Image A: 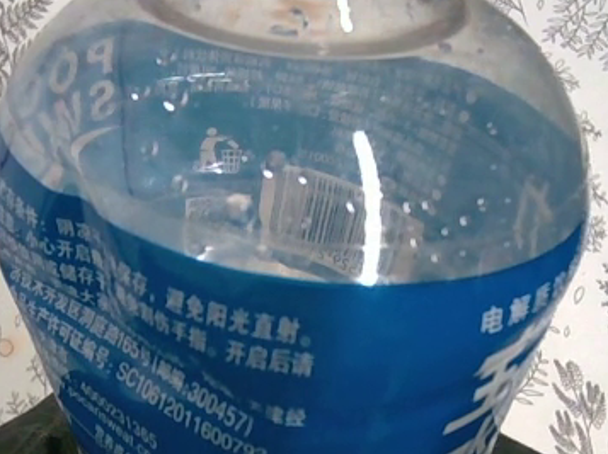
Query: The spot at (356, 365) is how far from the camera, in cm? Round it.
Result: Around 6cm.
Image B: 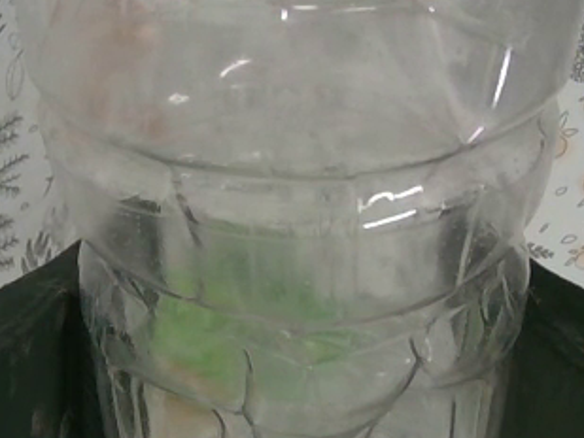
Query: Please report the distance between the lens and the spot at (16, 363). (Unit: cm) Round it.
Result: Roughly 8cm.
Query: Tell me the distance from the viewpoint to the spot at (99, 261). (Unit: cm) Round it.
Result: That's 12cm.
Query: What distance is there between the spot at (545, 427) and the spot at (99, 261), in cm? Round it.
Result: About 7cm apart.
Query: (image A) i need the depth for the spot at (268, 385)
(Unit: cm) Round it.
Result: Roughly 6cm.
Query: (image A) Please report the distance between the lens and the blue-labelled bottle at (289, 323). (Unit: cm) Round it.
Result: It's 6cm away.
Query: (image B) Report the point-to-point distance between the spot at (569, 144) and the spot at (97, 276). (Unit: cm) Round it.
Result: approx 28cm
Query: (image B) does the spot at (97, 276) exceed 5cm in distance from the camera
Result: Yes.
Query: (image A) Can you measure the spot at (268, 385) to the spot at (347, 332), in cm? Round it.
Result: It's about 1cm.
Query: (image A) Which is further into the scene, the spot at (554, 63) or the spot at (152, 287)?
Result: That would be the spot at (554, 63).
